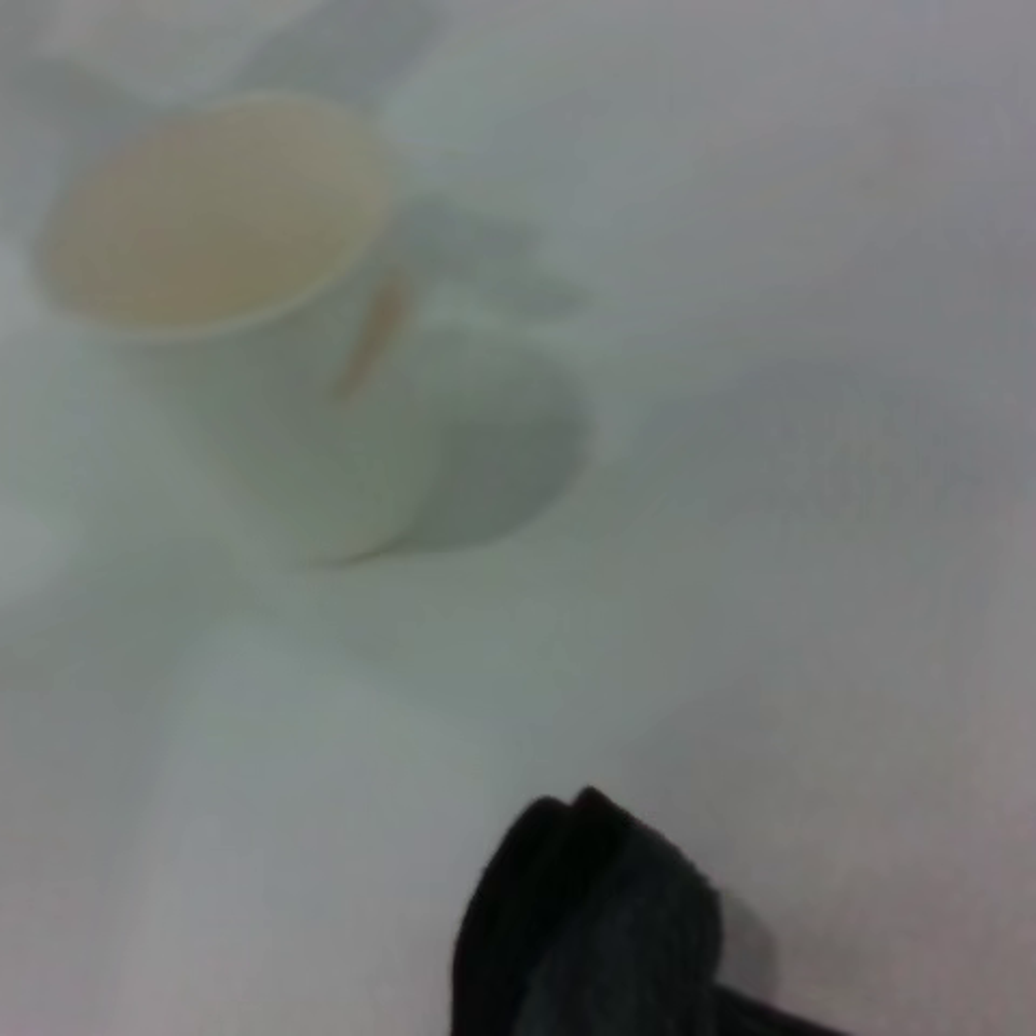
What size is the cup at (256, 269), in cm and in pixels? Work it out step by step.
True size ≈ 9.5 cm
Opposite edges: (150, 131), (427, 491)
Size in pixels = √((427 − 150)² + (491 − 131)²) = 454 px
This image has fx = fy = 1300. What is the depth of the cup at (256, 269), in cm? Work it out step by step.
Depth = focal length × true size ÷ size in pixels = 1300 × 9.5 ÷ 454 = 27.2 cm
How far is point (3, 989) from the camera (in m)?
0.25
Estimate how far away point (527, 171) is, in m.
0.35
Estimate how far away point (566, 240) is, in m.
0.33
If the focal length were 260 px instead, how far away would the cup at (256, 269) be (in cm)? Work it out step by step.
Depth = focal length × true size ÷ size in pixels = 260 × 9.5 ÷ 454 = 5.4 cm
